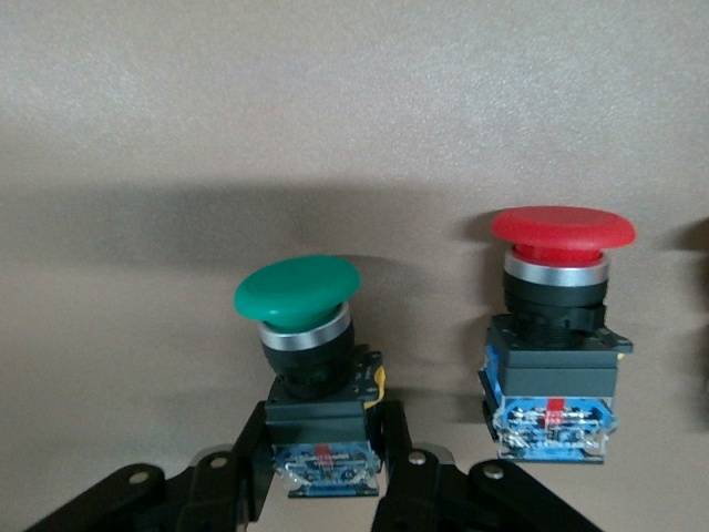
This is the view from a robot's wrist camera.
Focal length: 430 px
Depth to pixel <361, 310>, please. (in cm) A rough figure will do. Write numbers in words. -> fifteen centimetres
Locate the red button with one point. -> <563, 226>
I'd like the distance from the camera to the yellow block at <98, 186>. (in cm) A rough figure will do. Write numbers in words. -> yellow block not found
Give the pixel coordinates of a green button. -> <297, 290>
